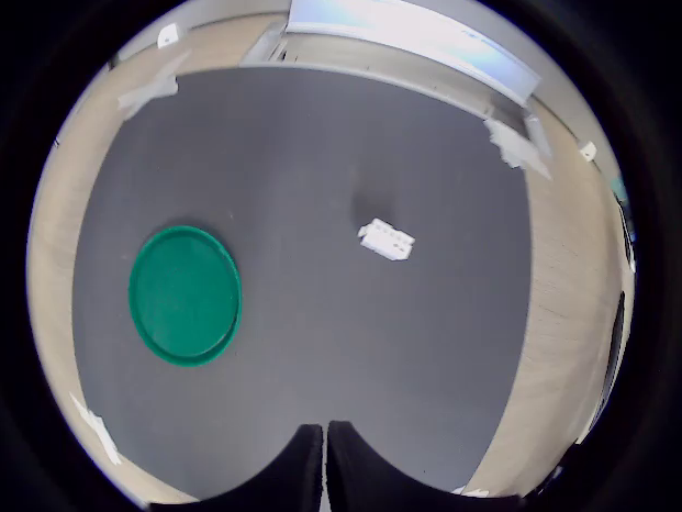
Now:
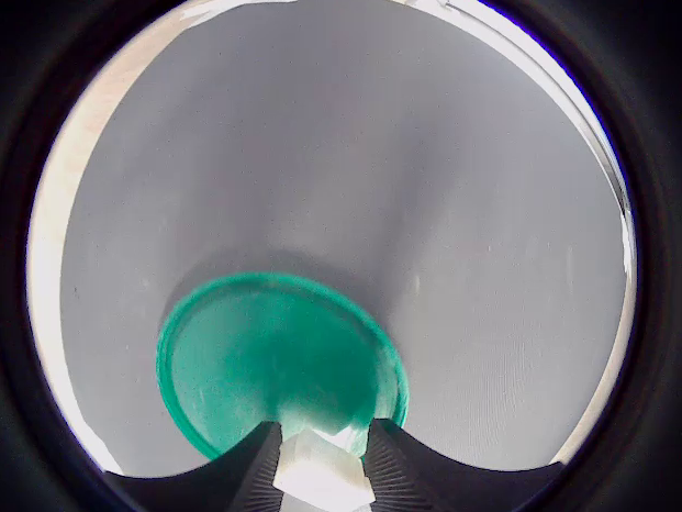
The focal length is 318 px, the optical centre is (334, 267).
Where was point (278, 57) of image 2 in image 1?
[165, 135]
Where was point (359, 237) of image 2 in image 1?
[201, 204]
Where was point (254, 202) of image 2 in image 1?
[161, 204]
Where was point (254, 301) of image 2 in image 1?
[164, 244]
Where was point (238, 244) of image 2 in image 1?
[157, 223]
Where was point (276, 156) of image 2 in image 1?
[167, 183]
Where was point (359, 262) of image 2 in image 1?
[202, 214]
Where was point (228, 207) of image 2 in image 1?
[152, 209]
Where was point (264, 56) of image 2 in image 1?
[160, 136]
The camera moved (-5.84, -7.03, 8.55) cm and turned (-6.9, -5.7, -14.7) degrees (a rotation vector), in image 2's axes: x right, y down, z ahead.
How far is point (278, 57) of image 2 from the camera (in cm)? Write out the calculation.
In image 1: (165, 135)
Lens distortion: too large to triangulate
Depth ≈ 8.8 cm
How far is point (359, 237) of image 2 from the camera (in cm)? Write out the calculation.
In image 1: (201, 204)
Lens distortion: too large to triangulate
Depth ≈ 9.1 cm
